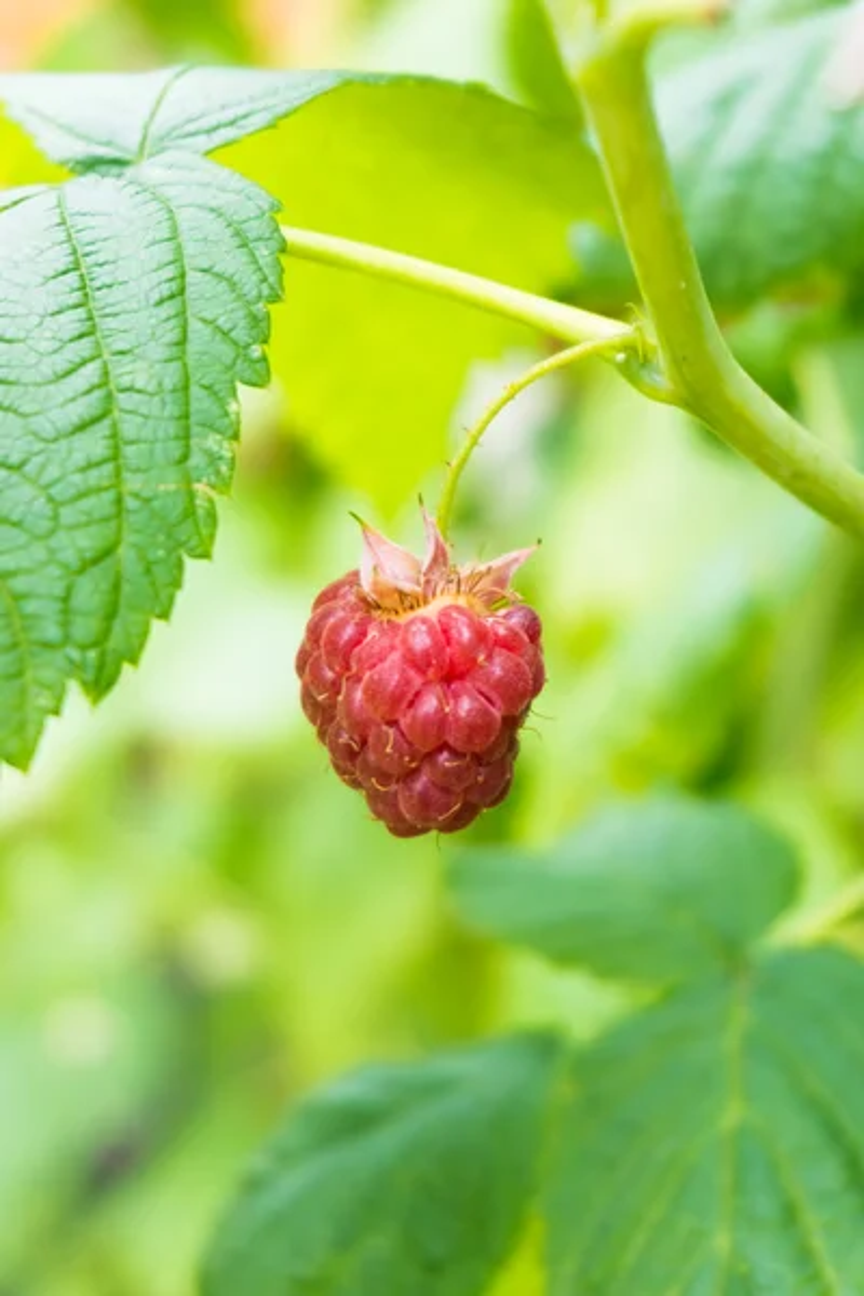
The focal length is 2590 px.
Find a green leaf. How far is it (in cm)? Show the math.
Pixel: (420, 210)
Edges: (342, 474), (463, 89)
Size in the image = sqrt((463 - 342)**2 + (474 - 89)**2) = 404 px
True size ~ 3.9 cm
Distance from the camera = focal length * true size / size in the image = 2590 * 3.9 / 404 = 25.0 cm
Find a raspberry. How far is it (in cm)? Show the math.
Pixel: (422, 683)
Edges: (426, 515), (426, 830)
Size in the image = 830 - 515 = 315 px
True size ~ 2.4 cm
Distance from the camera = focal length * true size / size in the image = 2590 * 2.4 / 315 = 19.7 cm
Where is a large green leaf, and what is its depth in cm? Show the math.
Pixel: (638, 888)
Edges: (456, 901), (793, 880)
Size in the image = sqrt((793 - 456)**2 + (901 - 880)**2) = 338 px
True size ~ 3.3 cm
Distance from the camera = focal length * true size / size in the image = 2590 * 3.3 / 338 = 25.3 cm
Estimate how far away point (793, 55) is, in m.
0.264
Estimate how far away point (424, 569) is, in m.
0.197
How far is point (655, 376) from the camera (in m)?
0.182
